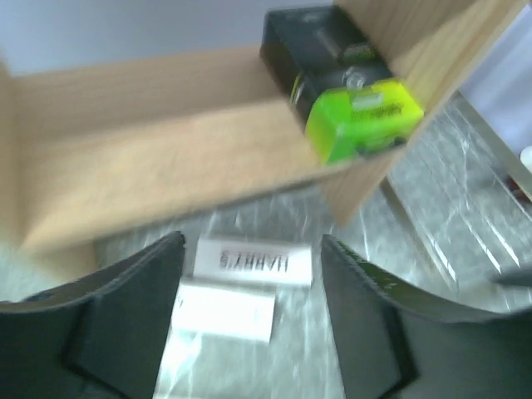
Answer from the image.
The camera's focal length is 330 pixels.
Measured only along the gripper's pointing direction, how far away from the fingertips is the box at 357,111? Approximately 17.6 cm.
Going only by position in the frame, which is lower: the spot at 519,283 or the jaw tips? The spot at 519,283.
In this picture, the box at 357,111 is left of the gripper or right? Right.
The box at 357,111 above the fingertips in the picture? Yes.
